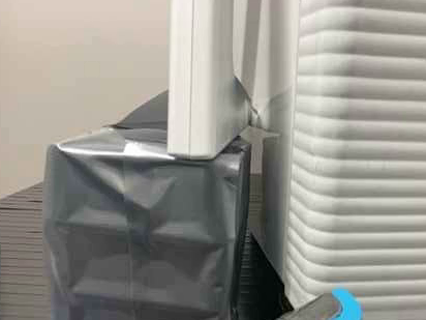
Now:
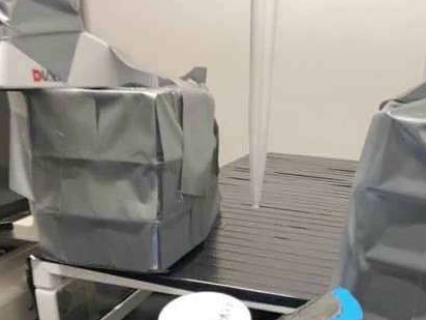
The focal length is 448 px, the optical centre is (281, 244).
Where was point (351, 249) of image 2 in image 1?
[57, 285]
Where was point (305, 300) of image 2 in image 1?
out of view
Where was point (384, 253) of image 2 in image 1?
[90, 286]
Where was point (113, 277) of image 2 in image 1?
out of view
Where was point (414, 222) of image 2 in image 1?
[111, 253]
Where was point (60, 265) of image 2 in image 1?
out of view
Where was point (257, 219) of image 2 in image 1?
[36, 248]
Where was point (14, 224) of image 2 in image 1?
out of view
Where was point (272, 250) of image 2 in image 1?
[34, 284]
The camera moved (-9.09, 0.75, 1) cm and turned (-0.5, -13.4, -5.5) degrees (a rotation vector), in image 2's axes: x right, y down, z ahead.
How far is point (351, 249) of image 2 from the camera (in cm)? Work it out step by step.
In image 1: (57, 285)
Lens distortion: small
Without the rotation = (57, 285) rotated by (0.5, 13.4, 5.5) degrees = (174, 263)
Disparity in x = 174 - 351 = -177 px
Pixels from centre = 174 - 281 = -107 px
Depth = (focal length · move right - pixels from centre · move ahead) / disparity = (448 · (-9.09) - (-107) · 1) / (-177) = (-4072.32 - (-107)) / (-177) = -3965.32 / (-177) = 22.4 cm
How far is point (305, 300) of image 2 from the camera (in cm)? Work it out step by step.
In image 1: out of view, so can't triangulate
Estimated depth ≈ 27.7 cm
